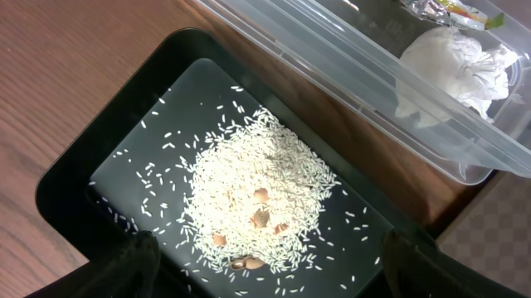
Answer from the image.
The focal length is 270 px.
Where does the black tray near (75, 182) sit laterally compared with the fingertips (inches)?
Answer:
Estimate: 6.5 in left.
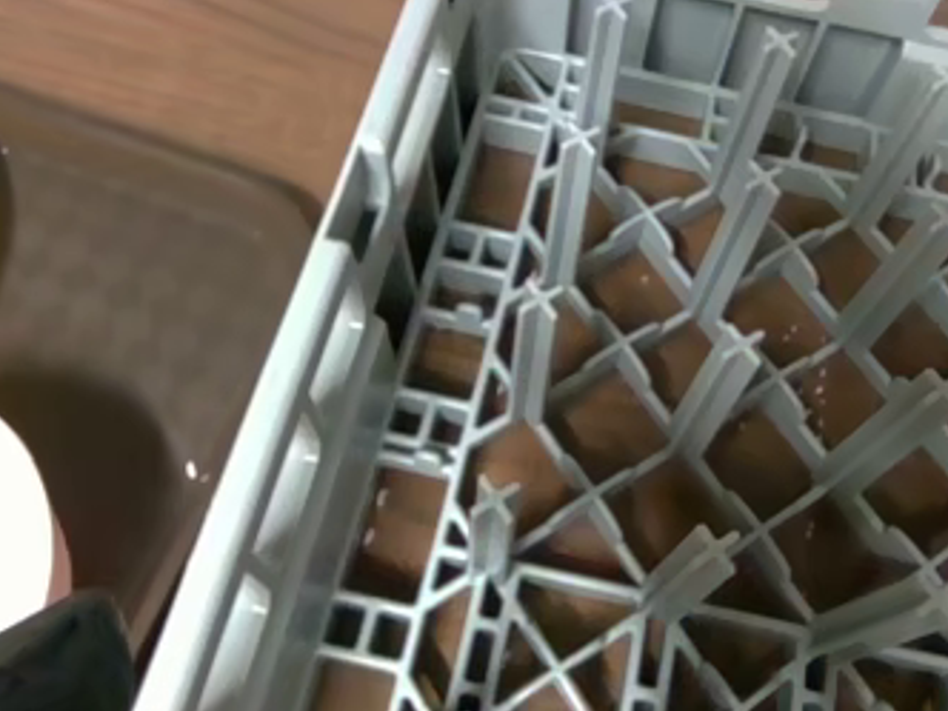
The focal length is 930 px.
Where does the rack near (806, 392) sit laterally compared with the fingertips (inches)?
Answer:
Estimate: 3.3 in right.
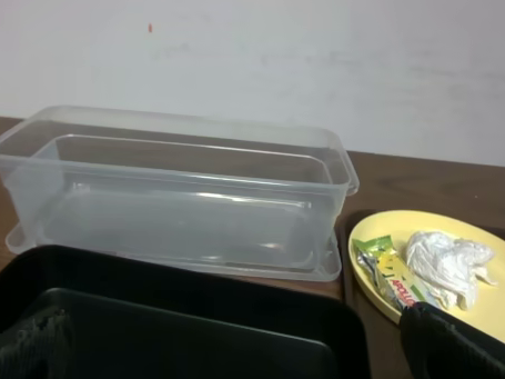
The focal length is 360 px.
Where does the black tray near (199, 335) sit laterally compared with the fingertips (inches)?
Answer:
Estimate: 1.1 in left.
